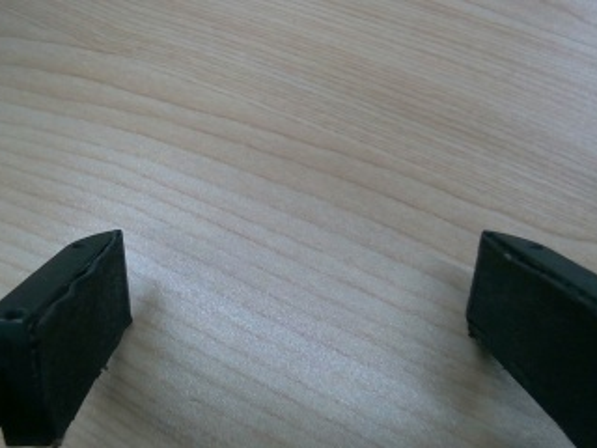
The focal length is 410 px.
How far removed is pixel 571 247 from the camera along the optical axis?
0.117 metres

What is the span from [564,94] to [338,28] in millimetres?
79

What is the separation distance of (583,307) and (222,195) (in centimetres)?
8.6

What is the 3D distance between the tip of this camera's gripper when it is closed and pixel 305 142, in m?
0.035

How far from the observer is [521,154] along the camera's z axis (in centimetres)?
13.0

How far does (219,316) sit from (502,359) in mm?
63

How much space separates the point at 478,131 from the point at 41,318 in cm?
12.9

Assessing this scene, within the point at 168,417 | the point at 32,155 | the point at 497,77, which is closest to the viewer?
the point at 168,417

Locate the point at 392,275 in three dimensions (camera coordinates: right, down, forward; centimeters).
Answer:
(2.5, 1.4, 11.0)

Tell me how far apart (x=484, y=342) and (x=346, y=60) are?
0.100 m

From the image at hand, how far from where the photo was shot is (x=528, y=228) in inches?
4.69

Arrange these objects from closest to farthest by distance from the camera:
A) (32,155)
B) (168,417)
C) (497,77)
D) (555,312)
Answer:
(555,312)
(168,417)
(32,155)
(497,77)

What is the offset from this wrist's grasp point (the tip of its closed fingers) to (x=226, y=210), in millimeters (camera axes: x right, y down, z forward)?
(-19, -10, 3)

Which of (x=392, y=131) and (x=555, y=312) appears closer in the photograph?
(x=555, y=312)

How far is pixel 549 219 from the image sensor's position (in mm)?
121

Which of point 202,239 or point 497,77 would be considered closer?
point 202,239

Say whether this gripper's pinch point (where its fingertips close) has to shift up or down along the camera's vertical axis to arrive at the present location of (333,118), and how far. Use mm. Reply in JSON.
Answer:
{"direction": "up", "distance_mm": 40}

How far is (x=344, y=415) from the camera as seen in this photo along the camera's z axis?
9.5cm

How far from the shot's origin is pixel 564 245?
0.118 meters

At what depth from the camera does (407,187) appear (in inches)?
4.81

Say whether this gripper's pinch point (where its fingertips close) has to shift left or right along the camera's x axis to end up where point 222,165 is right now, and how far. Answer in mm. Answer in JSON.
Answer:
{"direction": "left", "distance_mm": 22}

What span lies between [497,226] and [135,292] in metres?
0.101

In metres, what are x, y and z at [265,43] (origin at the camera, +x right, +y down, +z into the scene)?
(-0.012, -0.065, 0.145)

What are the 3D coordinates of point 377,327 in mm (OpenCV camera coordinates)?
(20, 26, 104)

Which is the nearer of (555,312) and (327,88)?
(555,312)

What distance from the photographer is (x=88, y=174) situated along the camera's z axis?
0.118 meters

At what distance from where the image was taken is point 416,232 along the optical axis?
11.6cm
